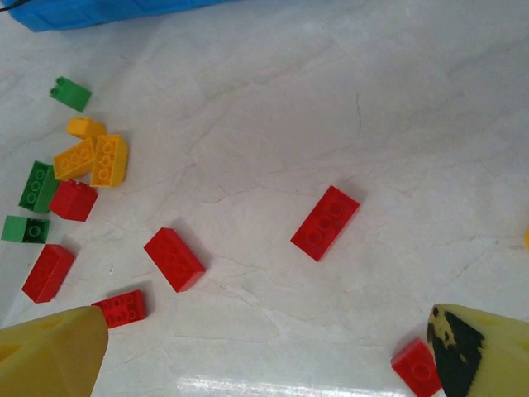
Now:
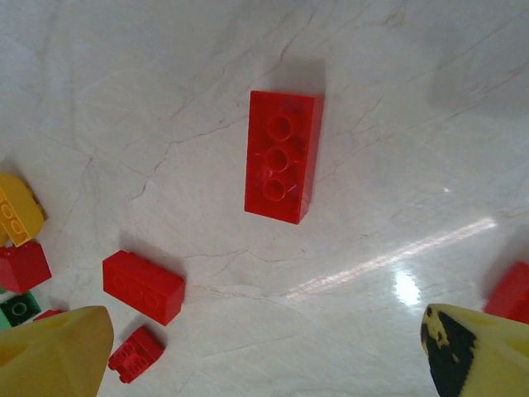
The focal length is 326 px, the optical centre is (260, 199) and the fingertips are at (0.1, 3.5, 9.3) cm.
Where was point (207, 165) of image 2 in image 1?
[272, 208]
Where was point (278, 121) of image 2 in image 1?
[336, 205]
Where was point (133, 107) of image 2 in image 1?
[247, 154]
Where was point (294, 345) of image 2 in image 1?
[257, 349]
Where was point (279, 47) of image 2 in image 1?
[350, 174]
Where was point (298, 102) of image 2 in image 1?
[349, 202]
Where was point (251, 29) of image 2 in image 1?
[340, 159]
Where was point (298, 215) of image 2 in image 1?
[320, 258]
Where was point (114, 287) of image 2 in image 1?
[154, 248]
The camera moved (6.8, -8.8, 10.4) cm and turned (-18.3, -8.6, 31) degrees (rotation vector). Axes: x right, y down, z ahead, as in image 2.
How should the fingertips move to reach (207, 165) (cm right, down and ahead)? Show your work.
Same point in image 1: (272, 208)
Lens distortion: small
With the camera's turn undone = (272, 208) rotated by (18.3, 8.6, -31) degrees = (295, 84)
Disparity in x = 295 - 207 = 88 px
Pixels from centre = 295 - 260 = 35 px
Depth = (focal length × move right - pixels from centre × move ahead) / disparity = (326 × 6.8 - 35 × 10.4) / 88 = (2216.8 - 364) / 88 = 1852.8 / 88 = 21.1 cm
Right of the camera = (x - centre x) × depth / focal length = (207 - 260) × 21.1 / 326 = -3.4 cm
Down from the camera = (y - centre y) × depth / focal length = (165 - 199) × 21.1 / 326 = -2.2 cm
Offset = (right, down, depth) - fingertips = (-3.4, -2.2, 21.1) - (0.1, 3.5, 9.3) = (-3.5, -5.7, 11.8) cm
Between the fingers? no
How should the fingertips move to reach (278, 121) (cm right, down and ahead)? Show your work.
Same point in image 1: (336, 205)
Lens distortion: small
With the camera's turn undone = (336, 205) rotated by (18.3, 8.6, -31) degrees = (356, 40)
Disparity in y = 40 - 121 = -81 px
Pixels from centre = 40 - 199 = -159 px
Depth = (focal length × move down - pixels from centre × move ahead) / disparity = (326 × (-8.8) - (-159) × 10.4) / (-81) = (-2868.8 - (-1653.6)) / (-81) = -1215.2 / (-81) = 15.0 cm
Right of the camera = (x - centre x) × depth / focal length = (278 - 260) × 15.0 / 326 = 0.8 cm
Down from the camera = (y - centre y) × depth / focal length = (121 - 199) × 15.0 / 326 = -3.6 cm
Offset = (right, down, depth) - fingertips = (0.8, -3.6, 15.0) - (0.1, 3.5, 9.3) = (0.7, -7.1, 5.7) cm
Between the fingers? no
